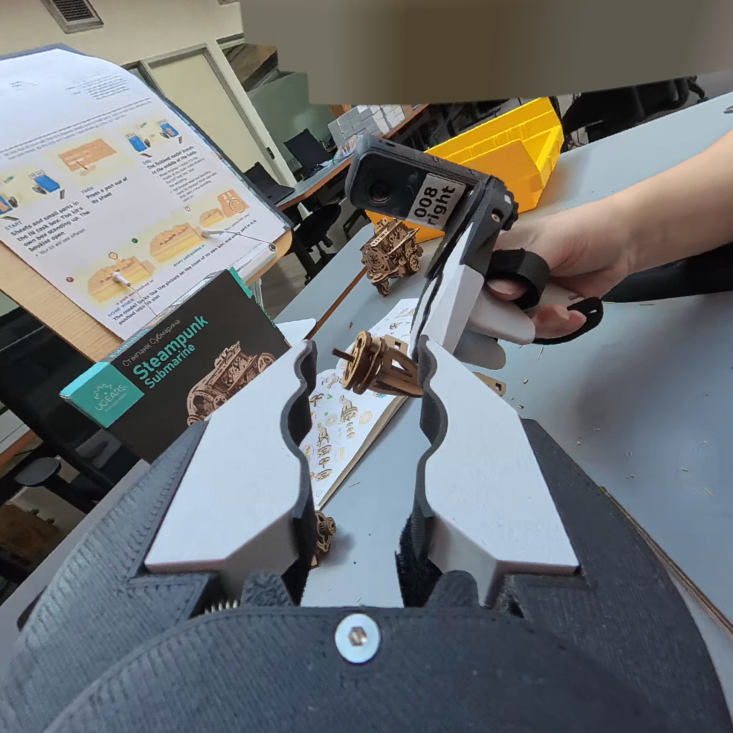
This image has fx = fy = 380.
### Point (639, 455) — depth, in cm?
About 22.7 cm.

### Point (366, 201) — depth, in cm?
About 27.1 cm.

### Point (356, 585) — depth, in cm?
About 25.1 cm.

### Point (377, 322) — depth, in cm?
About 53.3 cm.

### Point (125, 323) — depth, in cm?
About 42.9 cm.

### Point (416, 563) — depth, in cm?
About 23.6 cm.

